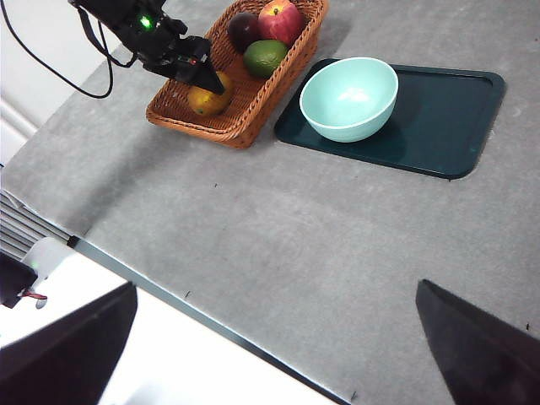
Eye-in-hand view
Point (8, 215) lies at roughly 1.422 m from the camera.
Looking through the camera, point (52, 359) is about 0.084 m away.
The distance between the lens and point (126, 18) is 0.441 m.
The Euclidean distance from point (52, 359) to point (127, 60) measures 0.844 m.
In this image, the depth of point (234, 248) is roughly 0.470 m.
